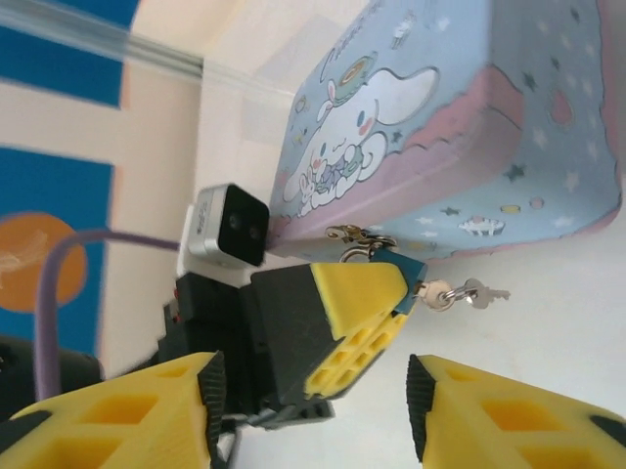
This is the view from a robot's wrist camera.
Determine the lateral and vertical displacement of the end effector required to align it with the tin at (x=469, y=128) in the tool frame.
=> Right: 4.6 cm, up: 5.0 cm.
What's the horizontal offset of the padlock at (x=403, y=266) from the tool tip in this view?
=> Right: 3.9 cm.
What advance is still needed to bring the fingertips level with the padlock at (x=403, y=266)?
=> 7.9 cm.
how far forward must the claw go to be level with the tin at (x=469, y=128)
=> 4.8 cm.
